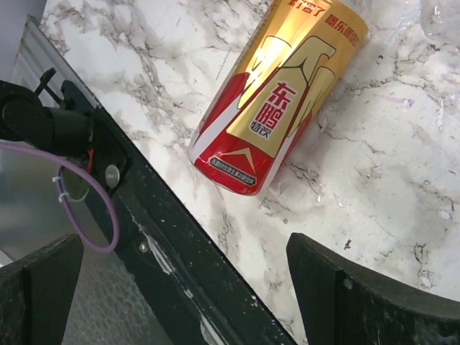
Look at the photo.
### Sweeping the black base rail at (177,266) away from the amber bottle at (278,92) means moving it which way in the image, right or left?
Left

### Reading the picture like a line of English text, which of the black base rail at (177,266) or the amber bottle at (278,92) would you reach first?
The black base rail

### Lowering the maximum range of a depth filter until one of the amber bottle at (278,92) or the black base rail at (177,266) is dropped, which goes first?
The black base rail

